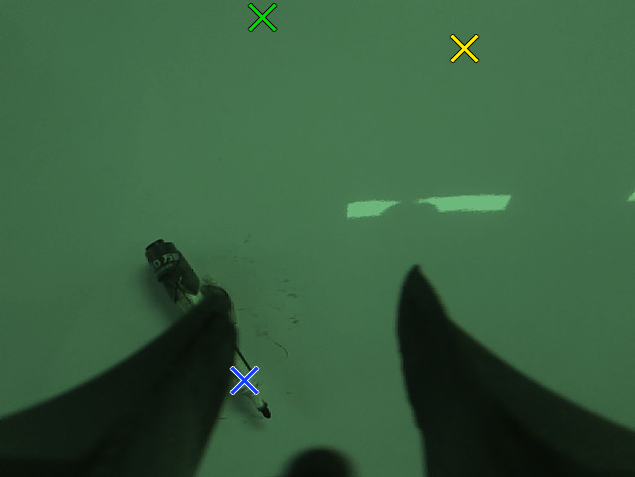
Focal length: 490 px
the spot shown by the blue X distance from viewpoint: 31.8 centimeters
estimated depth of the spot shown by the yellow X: 35.2 centimeters
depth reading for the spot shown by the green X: 35.1 centimeters
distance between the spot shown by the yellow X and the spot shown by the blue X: 27.6 centimeters
